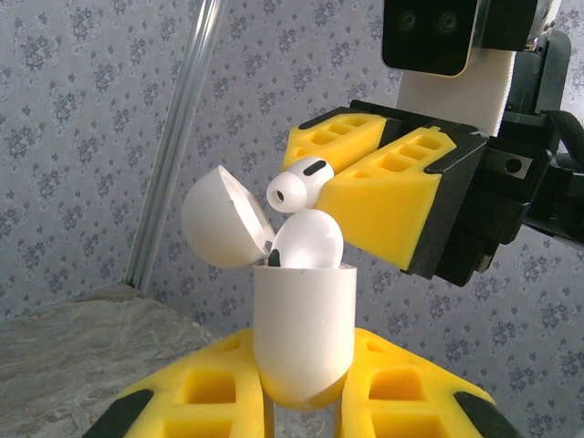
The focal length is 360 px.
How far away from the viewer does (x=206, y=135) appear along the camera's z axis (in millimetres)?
773

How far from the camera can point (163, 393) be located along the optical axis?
6.2 centimetres

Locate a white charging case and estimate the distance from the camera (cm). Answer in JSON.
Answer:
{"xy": [304, 319], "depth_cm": 6.5}

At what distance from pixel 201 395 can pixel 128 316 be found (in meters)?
0.711

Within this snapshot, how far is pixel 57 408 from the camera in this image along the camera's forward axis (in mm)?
458

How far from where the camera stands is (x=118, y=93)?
64.9cm

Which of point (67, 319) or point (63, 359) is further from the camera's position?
point (67, 319)

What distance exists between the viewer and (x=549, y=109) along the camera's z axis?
0.197 metres

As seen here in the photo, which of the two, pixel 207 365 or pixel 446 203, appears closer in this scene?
pixel 207 365

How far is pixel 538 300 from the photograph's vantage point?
635mm

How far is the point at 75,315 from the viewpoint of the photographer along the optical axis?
0.643 m

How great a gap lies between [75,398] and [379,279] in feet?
1.756

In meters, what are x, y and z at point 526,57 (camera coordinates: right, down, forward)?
(0.129, -0.087, 0.192)

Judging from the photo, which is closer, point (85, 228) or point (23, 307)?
point (23, 307)

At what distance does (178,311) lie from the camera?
0.797 meters

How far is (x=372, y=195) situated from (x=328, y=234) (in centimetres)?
5.0

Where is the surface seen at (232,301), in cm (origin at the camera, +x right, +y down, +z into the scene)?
(-12.1, 17.3, 75.0)

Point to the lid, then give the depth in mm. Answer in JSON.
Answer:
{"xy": [224, 219], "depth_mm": 81}

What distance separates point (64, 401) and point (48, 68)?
0.473 metres
